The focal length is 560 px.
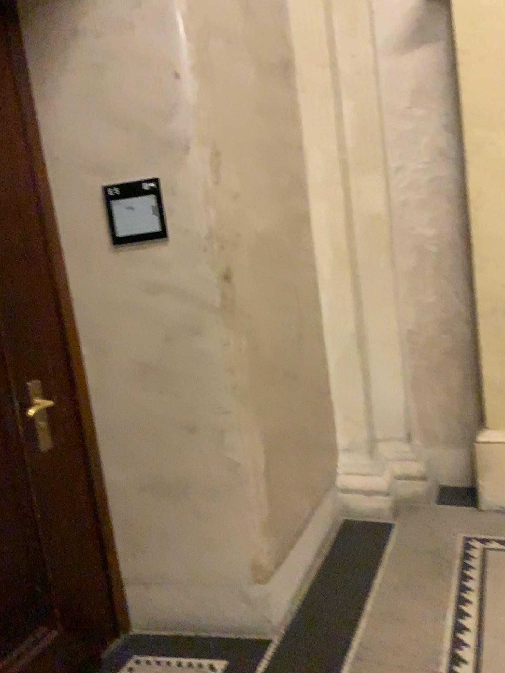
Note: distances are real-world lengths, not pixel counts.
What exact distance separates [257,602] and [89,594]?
63 centimetres

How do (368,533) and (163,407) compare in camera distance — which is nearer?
(163,407)

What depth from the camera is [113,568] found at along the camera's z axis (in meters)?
2.19

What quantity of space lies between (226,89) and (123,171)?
51cm

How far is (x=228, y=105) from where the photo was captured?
209cm

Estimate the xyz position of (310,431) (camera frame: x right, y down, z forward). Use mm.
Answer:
(284, 492, 2697)

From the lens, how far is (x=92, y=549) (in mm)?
2115

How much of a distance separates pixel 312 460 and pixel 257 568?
0.71m

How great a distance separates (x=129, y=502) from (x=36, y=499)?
0.40m

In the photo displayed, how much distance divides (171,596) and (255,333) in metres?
1.07

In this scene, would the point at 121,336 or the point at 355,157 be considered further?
the point at 355,157

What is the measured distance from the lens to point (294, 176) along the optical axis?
8.81 feet

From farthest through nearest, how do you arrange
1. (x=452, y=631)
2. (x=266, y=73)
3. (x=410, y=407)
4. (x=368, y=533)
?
(x=410, y=407)
(x=368, y=533)
(x=266, y=73)
(x=452, y=631)

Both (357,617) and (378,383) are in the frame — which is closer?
(357,617)

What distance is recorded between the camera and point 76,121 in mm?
1931

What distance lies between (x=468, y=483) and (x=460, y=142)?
1752 mm

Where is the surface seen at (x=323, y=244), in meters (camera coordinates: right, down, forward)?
(0.36, -0.43, 2.83)

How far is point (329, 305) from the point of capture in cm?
283

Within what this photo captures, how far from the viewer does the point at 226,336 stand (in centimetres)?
197

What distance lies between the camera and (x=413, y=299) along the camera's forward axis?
9.94 feet

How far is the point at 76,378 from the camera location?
2068mm

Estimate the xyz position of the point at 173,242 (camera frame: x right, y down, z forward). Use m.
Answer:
(-0.27, -0.30, 1.93)

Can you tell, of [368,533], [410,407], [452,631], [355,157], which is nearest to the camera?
[452,631]
